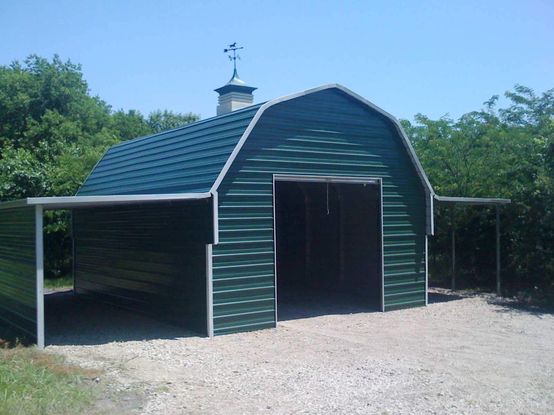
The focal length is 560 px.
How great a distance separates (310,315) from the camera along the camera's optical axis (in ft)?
36.6

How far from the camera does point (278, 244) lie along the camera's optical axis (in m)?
16.7

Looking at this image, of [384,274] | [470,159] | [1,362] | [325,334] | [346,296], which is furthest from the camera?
[470,159]

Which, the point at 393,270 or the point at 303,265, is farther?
the point at 303,265

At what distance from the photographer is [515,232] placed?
528 inches

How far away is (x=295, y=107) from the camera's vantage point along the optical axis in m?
10.3

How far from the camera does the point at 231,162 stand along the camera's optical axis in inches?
364

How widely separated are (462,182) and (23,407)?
1385 cm

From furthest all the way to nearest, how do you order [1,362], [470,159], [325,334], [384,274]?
1. [470,159]
2. [384,274]
3. [325,334]
4. [1,362]

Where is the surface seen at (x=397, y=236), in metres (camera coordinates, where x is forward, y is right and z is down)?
(11.59, 2.50, 0.60)

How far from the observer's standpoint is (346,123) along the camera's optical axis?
36.0ft

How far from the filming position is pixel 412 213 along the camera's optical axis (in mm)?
11867

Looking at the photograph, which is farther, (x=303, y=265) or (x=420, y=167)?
(x=303, y=265)

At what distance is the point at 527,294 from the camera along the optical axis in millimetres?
13453

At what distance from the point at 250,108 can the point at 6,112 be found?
22.1 m

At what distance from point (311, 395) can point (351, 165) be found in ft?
19.1

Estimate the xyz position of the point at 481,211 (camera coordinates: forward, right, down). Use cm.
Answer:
(1478, 542, 11)

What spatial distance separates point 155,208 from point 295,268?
650 centimetres

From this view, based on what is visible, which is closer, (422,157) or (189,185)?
(189,185)

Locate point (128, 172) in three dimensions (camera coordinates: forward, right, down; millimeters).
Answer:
(12727, -3381, -801)

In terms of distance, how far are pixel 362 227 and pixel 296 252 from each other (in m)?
3.63

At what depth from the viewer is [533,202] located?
12805 millimetres

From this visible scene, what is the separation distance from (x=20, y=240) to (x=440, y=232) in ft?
36.5
